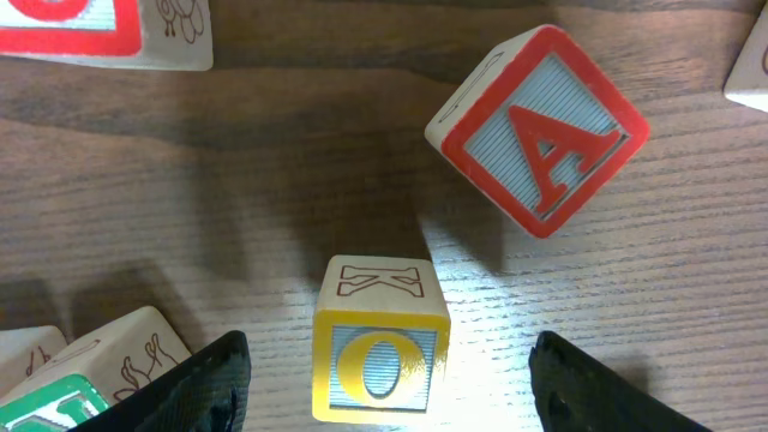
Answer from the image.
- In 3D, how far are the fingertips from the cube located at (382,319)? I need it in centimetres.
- Around 1.7 centimetres, I'd say.
